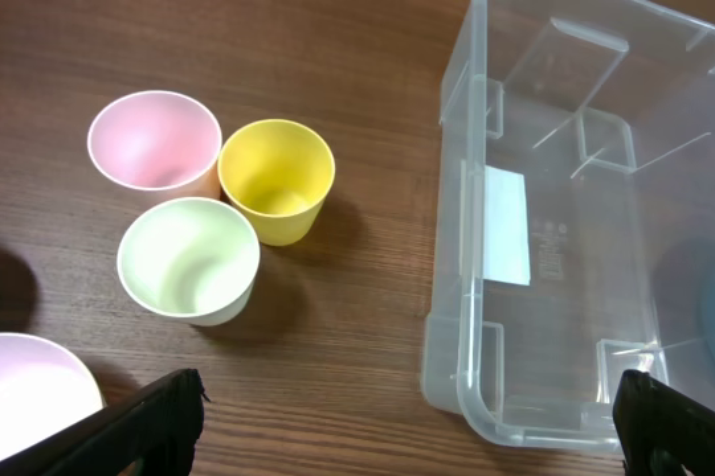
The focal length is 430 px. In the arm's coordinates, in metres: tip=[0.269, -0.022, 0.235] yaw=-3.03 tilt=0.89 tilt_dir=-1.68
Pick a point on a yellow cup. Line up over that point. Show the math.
Yellow cup: pixel (276, 159)
Spot straight below the gripper: (320, 413)
Gap right in the picture ~ -0.055 m
Gap up in the picture ~ 0.183 m
Picture right, in the arm's axes = (cos(yaw), sin(yaw)) = (cos(-3.03), sin(-3.03)) = (-0.994, -0.111)
Picture up, in the arm's axes = (-sin(yaw), cos(yaw)) = (0.111, -0.994)
Move = gap right * picture right + gap up * picture up = -0.055 * (-0.994, -0.111) + 0.183 * (0.111, -0.994) = (0.075, -0.176) m
Goal = tip + move = (0.269, -0.022) + (0.075, -0.176) = (0.344, -0.198) m
Length of the move = sqrt(0.075**2 + (-0.176)**2) = 0.191 m
Lined up before the move (within 0.02 m)? 0.191 >= 0.02, so no
